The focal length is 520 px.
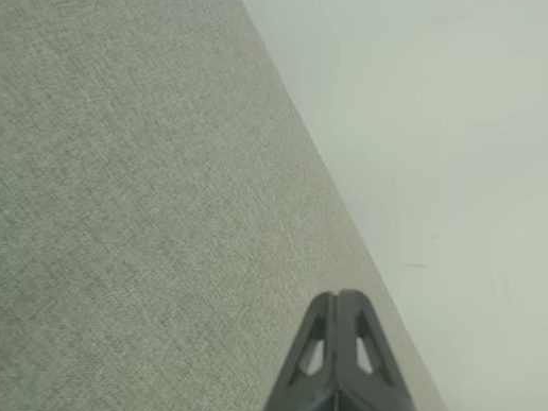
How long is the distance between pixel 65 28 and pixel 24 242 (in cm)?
10.9

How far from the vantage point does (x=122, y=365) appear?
0.192 m

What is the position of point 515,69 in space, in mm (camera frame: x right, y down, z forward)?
(258, -146, 555)

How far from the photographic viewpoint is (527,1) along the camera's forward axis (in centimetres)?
53.4

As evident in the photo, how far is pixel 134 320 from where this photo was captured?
205mm

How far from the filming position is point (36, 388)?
16.2cm

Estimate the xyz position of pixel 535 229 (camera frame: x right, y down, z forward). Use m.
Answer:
(0.303, 0.026, 0.573)

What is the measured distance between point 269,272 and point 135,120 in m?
0.117

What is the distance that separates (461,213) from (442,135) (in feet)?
0.311

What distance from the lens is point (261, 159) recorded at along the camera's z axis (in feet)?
1.280

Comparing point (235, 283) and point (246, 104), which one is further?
point (246, 104)

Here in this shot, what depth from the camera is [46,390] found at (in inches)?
6.46

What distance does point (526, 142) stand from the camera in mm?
569

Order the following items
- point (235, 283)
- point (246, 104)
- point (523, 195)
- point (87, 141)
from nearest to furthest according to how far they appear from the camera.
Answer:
point (87, 141)
point (235, 283)
point (246, 104)
point (523, 195)

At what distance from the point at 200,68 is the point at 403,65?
0.987ft

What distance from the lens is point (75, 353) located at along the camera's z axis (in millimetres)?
178

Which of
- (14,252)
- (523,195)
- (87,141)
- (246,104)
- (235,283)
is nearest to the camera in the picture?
(14,252)

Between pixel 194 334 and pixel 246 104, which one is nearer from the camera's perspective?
pixel 194 334

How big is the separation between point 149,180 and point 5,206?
7.9 centimetres

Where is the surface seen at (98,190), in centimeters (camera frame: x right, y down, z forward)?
(-6.9, -0.5, 21.8)

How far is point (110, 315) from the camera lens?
19.6 centimetres

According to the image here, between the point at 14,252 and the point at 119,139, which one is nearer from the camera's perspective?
the point at 14,252

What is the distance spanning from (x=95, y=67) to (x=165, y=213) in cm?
7.1
